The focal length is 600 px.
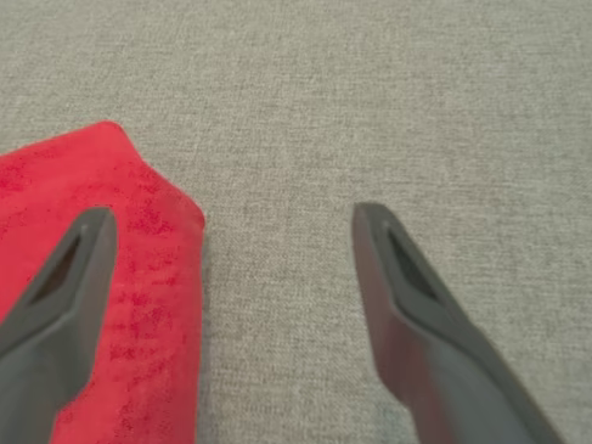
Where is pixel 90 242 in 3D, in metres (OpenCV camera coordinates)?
(-0.033, 0.004, 0.093)

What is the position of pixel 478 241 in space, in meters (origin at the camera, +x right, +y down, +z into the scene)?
(0.053, 0.005, 0.186)

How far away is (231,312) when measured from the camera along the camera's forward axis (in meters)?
0.177

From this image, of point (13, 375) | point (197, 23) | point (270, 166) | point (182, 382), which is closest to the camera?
point (13, 375)

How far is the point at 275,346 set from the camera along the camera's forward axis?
171 mm

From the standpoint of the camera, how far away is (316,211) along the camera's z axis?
195 mm

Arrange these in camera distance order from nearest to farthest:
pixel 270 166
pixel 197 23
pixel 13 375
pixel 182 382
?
pixel 13 375, pixel 182 382, pixel 270 166, pixel 197 23

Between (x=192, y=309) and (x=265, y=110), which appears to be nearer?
(x=192, y=309)

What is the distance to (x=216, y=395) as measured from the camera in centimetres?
16.4

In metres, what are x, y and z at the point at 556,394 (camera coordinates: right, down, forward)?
(0.064, 0.042, 0.161)

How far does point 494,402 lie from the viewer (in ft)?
0.242

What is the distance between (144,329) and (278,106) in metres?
0.105

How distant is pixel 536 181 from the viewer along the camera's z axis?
0.647 feet

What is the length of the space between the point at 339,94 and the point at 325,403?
115 mm

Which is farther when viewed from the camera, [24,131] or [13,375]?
[24,131]

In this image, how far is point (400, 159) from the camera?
0.672 ft

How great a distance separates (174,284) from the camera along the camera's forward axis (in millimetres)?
167

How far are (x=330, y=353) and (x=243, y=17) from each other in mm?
159

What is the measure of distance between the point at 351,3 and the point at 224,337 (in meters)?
0.163

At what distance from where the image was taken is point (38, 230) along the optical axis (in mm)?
178

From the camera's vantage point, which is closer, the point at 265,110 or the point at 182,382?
the point at 182,382

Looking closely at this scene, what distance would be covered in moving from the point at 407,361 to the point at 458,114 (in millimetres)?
148

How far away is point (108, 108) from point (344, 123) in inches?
3.67
